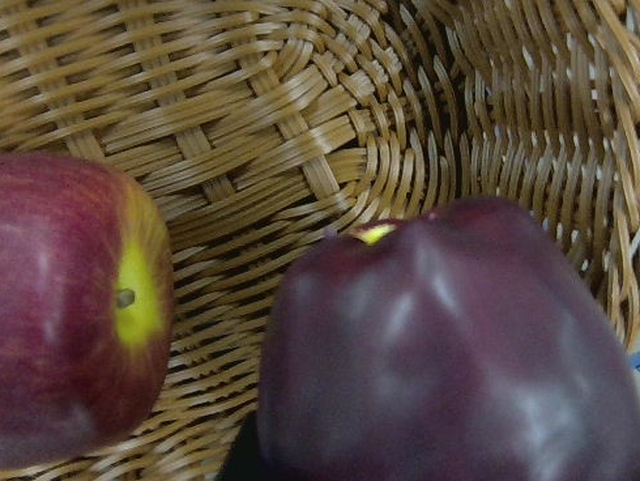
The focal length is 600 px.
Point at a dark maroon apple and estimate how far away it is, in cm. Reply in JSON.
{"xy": [447, 379], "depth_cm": 11.0}
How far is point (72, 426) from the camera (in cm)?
13.1
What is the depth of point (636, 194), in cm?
15.2
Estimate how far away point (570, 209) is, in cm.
16.9
